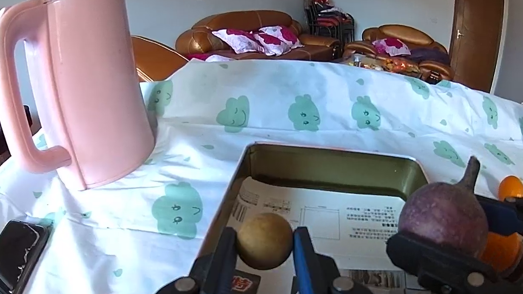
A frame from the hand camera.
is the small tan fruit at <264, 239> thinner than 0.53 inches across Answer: no
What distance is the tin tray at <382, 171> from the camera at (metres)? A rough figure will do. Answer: 0.21
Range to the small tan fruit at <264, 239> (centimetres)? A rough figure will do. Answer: 11
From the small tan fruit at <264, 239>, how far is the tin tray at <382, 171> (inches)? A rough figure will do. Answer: 6
